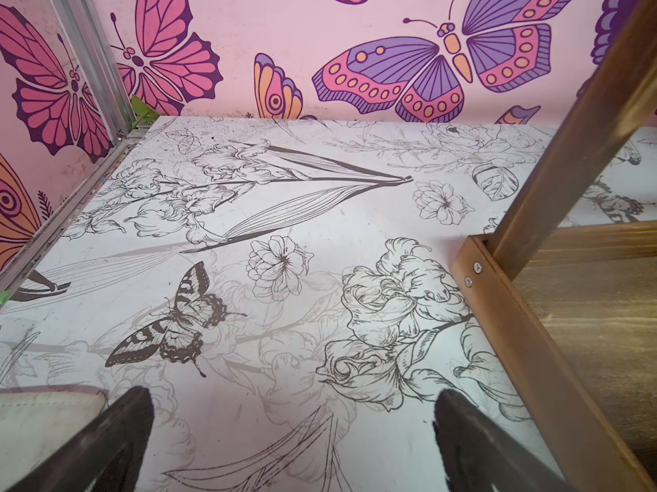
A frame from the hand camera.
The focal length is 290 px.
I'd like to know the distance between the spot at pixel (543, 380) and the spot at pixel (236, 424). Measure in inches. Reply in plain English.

Straight-line distance, the spot at pixel (543, 380) to the spot at pixel (236, 424): 6.6 in.

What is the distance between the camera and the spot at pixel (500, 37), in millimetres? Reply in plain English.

The spot at pixel (500, 37) appears at a camera distance of 388 mm.

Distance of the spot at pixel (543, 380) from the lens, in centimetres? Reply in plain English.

The z-distance from the camera to the spot at pixel (543, 380) is 17.0 cm.

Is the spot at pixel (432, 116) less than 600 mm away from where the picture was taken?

Yes

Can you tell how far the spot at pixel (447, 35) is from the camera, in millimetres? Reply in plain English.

The distance between the lens and the spot at pixel (447, 35) is 382 mm.

